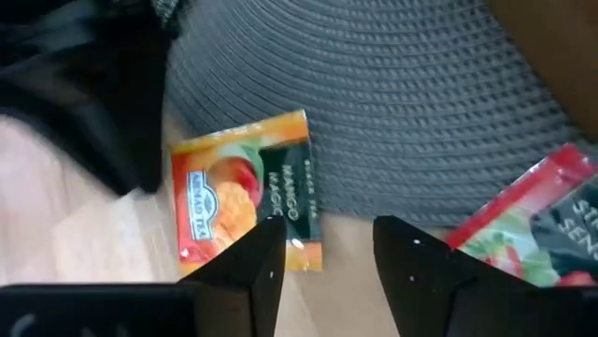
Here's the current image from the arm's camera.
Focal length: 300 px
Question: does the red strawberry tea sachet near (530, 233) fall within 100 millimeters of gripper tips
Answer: yep

